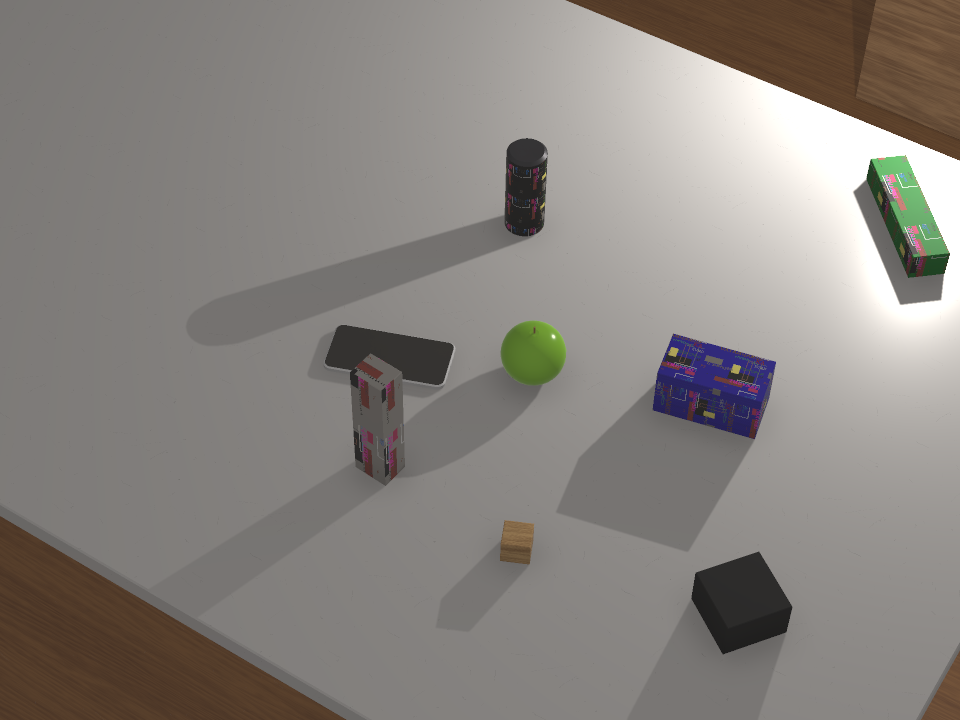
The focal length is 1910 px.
**Work out how far the cube at (517,542) is from the camera's viewpoint. Roughly is fine. Don't use digits.**
two hundred seventeen centimetres

**What's the camera's distance to the phone at (394,349)? Roughly is fine. Don't use digits.**
two hundred thirty-nine centimetres

**does the box at (713,386) exceed 100 centimetres in distance from the camera
(Y/N)**
Y

**Which is closer: pixel (617,1), pixel (366,328)?**
pixel (366,328)

